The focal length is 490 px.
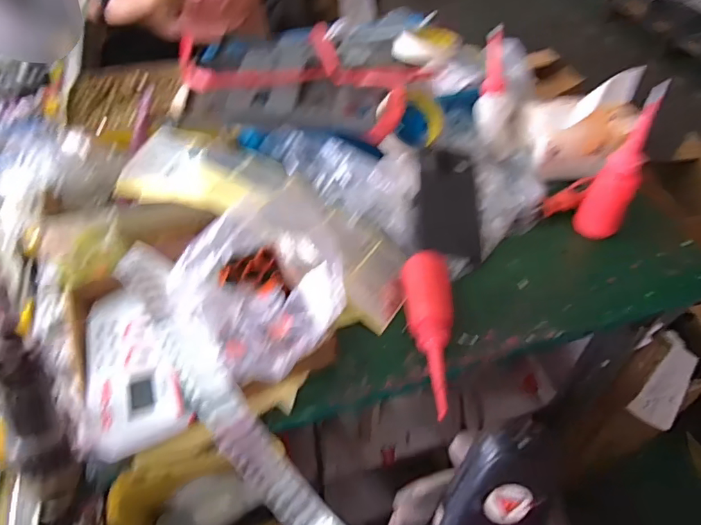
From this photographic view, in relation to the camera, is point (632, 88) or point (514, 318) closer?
point (514, 318)

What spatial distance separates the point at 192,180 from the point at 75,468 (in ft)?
1.067

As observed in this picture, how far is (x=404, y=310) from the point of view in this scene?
0.512m

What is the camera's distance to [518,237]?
60.6cm

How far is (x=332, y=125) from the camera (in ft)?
1.965

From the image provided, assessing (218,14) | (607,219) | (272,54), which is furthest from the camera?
(218,14)

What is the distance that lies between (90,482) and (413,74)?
2.097 feet

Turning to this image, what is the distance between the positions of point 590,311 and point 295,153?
0.377 m

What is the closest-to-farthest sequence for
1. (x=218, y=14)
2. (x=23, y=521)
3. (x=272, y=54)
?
(x=23, y=521) < (x=272, y=54) < (x=218, y=14)

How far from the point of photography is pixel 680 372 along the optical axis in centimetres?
87.0

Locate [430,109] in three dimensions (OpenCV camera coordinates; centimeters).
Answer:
(10.6, -20.3, 65.7)

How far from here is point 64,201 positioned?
0.580m

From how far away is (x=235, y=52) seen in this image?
755 millimetres

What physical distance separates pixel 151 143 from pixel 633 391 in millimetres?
796

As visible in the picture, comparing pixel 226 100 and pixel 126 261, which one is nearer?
pixel 126 261

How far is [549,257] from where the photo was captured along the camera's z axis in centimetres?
58.6

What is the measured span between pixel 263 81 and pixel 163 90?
0.201m

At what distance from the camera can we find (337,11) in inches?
71.70

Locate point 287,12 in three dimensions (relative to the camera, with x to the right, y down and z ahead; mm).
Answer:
(-229, -905, 1788)

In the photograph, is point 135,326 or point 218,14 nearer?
point 135,326

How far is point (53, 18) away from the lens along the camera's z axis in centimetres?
106.4

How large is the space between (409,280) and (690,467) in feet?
3.608

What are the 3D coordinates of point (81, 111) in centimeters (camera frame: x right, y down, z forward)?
(-39.4, -22.2, 71.9)
